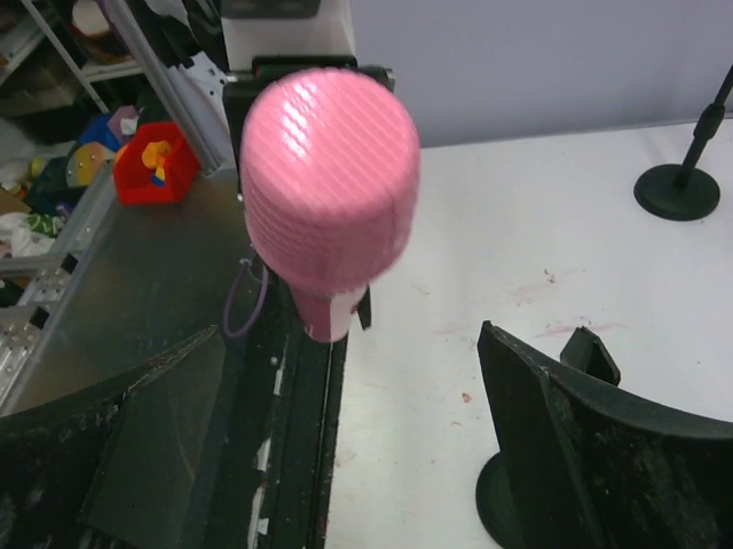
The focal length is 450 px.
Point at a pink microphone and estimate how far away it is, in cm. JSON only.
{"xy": [329, 159], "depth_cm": 8.9}
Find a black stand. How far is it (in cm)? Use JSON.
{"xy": [672, 191], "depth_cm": 65.8}
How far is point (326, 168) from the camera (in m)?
0.089
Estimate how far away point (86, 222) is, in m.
0.896
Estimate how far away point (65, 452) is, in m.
0.071
